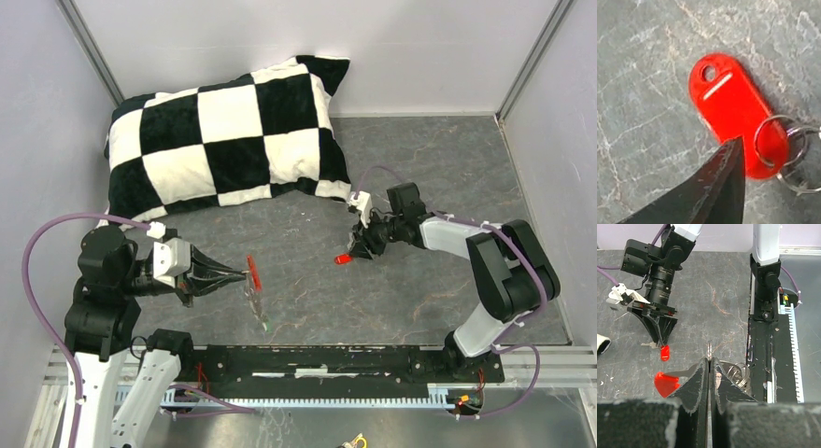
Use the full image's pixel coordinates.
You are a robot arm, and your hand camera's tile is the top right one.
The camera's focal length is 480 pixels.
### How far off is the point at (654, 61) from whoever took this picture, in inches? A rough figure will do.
Around 7 in.

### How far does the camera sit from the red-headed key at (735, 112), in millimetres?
Around 167 mm.

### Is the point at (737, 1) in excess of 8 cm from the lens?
Yep.

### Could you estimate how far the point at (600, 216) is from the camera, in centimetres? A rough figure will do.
Around 19 cm.

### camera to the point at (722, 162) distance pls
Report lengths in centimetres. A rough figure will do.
Around 12 cm.

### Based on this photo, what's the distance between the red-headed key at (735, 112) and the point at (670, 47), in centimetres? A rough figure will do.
Around 4 cm.

